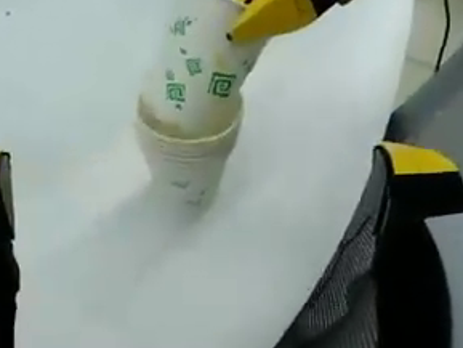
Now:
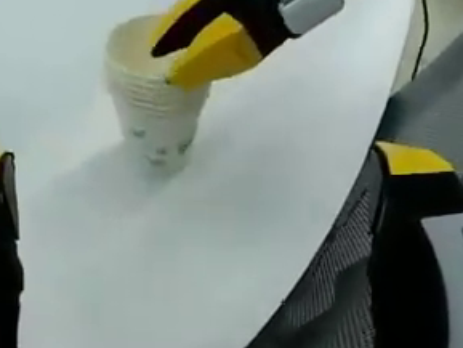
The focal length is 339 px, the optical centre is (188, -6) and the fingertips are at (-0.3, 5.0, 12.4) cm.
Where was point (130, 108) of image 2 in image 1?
[156, 143]
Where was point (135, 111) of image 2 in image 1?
[162, 146]
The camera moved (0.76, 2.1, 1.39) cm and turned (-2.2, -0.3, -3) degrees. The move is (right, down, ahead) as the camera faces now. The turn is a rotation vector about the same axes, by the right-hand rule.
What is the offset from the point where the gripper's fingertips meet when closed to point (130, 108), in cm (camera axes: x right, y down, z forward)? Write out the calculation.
Same point in image 1: (156, 143)
Lens distortion: too large to triangulate
Estimated depth ≈ 20.1 cm
Right of the camera ≈ -3.6 cm
Down from the camera ≈ 7.1 cm
From the fingertips = (right, down, depth) − fingertips = (-3.6, 7.1, 20.1) − (-0.3, 5.0, 12.4) = (-3.3, 2.1, 7.7) cm
Between the fingers? no
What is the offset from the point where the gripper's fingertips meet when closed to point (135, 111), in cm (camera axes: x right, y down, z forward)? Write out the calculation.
Same point in image 1: (162, 146)
Lens distortion: too large to triangulate
Estimated depth ≈ 20.1 cm
Right of the camera ≈ -3.3 cm
Down from the camera ≈ 7.3 cm
From the fingertips = (right, down, depth) − fingertips = (-3.3, 7.3, 20.1) − (-0.3, 5.0, 12.4) = (-3.0, 2.3, 7.7) cm
Between the fingers? no
